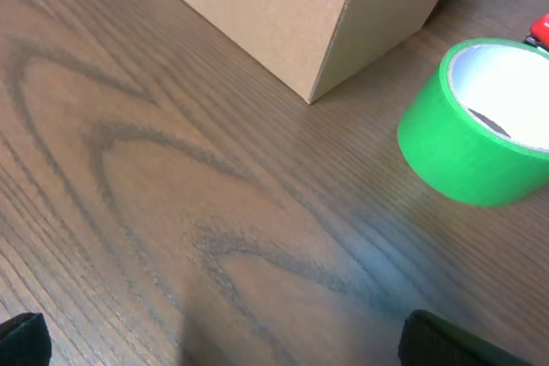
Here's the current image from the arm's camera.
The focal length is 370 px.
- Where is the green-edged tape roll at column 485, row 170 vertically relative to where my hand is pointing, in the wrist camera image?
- up 0.6 centimetres
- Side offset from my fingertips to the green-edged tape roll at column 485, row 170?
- right 14.0 centimetres
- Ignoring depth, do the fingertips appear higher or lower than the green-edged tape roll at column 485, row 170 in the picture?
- lower
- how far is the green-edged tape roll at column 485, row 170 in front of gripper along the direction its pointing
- 11.5 centimetres
